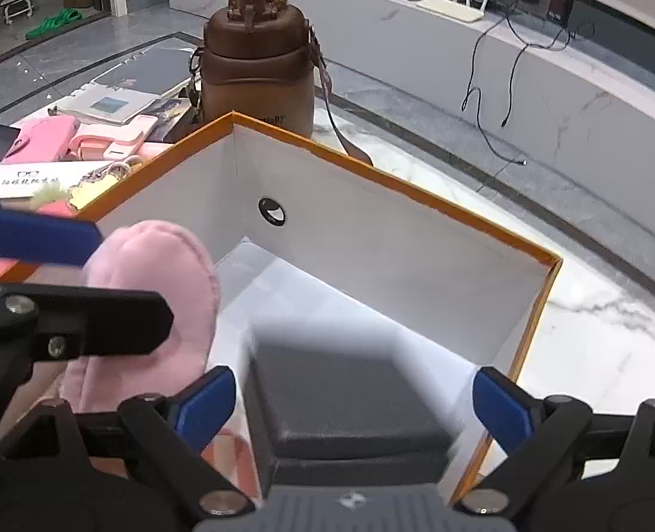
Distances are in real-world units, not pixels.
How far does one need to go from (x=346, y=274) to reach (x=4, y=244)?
0.714 ft

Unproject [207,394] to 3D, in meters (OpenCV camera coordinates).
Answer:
(-0.031, 0.033, 0.109)

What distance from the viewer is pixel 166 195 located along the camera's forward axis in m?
0.252

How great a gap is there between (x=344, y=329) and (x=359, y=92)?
4.115 feet

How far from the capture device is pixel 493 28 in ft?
3.590

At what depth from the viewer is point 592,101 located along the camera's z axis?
0.962 m

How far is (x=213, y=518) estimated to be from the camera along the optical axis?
5.1 centimetres

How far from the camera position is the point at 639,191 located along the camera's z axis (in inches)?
38.69

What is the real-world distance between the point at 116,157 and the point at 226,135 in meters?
0.161

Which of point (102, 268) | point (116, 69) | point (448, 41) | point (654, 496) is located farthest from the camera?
point (448, 41)

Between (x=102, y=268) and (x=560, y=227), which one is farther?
(x=560, y=227)

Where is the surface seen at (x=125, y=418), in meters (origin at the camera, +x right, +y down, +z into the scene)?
(-0.041, 0.031, 0.081)

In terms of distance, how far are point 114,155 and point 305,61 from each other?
0.634ft

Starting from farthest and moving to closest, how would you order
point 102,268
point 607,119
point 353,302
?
point 607,119 > point 353,302 > point 102,268

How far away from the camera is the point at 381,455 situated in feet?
0.393

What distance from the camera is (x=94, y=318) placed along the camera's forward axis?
0.096 m

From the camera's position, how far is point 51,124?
41.7 cm

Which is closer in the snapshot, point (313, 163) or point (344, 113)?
point (313, 163)

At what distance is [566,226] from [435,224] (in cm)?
95.3

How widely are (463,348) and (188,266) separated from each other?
20.1 cm

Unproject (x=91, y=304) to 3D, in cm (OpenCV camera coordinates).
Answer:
(-5.6, 0.9, 9.5)

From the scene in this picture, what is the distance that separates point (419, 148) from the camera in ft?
3.900

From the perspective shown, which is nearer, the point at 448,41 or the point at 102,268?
the point at 102,268
